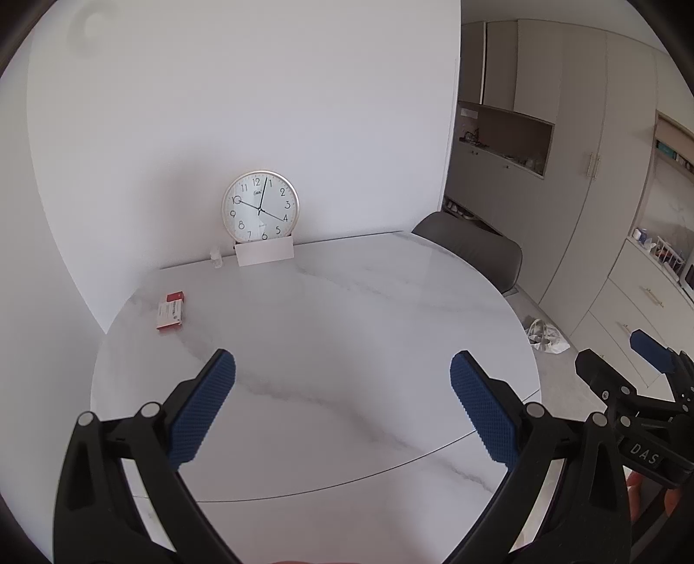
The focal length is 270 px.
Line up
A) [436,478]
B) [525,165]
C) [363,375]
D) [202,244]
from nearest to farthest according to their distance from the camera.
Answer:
[436,478] < [363,375] < [202,244] < [525,165]

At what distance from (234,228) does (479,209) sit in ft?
7.358

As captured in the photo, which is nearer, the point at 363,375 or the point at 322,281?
the point at 363,375

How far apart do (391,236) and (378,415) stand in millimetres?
709

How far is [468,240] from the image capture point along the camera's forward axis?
953 millimetres

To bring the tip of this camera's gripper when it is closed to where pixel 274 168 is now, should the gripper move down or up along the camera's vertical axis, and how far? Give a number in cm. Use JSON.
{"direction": "up", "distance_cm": 39.6}

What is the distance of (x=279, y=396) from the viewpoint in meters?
0.502

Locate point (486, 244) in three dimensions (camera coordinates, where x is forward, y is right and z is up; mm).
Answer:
(912, 556, 149)

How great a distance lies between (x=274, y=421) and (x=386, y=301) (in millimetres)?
434

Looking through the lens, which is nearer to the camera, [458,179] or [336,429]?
[336,429]

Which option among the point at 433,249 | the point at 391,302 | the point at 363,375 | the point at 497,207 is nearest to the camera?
the point at 363,375

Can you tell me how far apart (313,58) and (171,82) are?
0.428m

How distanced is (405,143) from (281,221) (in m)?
0.520

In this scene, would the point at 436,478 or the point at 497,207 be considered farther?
the point at 497,207

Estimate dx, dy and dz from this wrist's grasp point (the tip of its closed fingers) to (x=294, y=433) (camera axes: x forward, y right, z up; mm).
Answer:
(310, -88, -247)

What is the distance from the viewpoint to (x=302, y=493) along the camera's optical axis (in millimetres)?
352

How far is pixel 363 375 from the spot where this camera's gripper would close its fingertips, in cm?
45.2

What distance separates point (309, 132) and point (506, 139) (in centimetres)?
211.3

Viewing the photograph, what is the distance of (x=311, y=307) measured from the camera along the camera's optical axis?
708 millimetres

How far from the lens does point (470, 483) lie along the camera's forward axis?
13.64 inches

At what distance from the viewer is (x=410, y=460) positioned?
39.7 centimetres

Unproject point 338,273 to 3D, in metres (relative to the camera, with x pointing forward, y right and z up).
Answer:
(0.822, -0.009, 0.028)

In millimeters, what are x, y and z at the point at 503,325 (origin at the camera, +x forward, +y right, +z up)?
(657, 463, -121)

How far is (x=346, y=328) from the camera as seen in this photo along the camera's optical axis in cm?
65.3

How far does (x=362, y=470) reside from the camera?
387mm

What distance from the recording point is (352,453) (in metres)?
0.412

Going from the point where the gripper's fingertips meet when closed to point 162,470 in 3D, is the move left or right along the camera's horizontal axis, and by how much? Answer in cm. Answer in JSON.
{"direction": "left", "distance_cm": 4.7}
